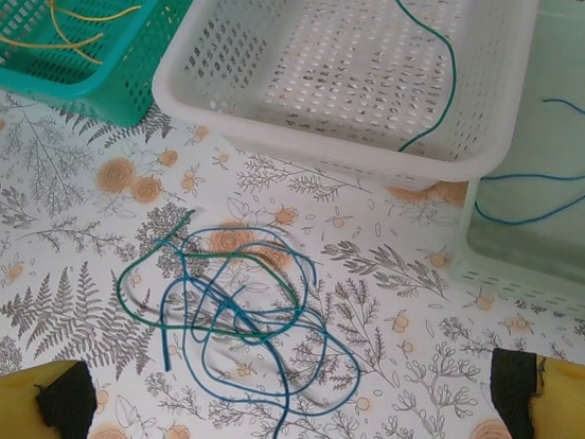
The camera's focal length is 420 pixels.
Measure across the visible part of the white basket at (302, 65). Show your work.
Physical size ≈ 26.7 cm
Edge pixels: (155, 77), (523, 77)
Size in the image = 523 - 155 = 368 px
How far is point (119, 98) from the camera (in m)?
0.38
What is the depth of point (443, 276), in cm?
33.9
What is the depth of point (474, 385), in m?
0.30
